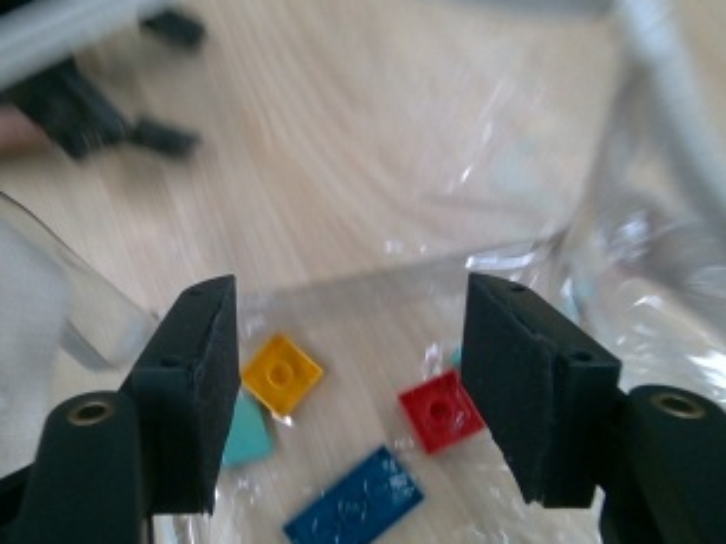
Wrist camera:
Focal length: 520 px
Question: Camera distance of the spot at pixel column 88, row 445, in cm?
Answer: 5.8 centimetres

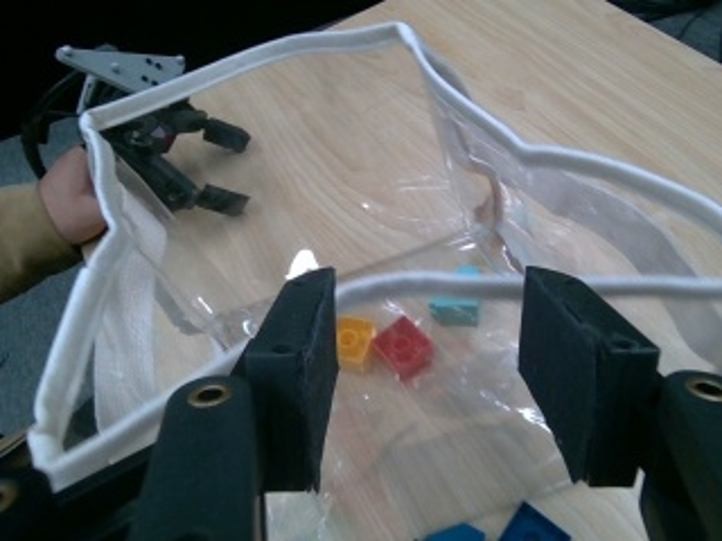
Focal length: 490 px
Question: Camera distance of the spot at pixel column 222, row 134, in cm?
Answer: 46.8 centimetres

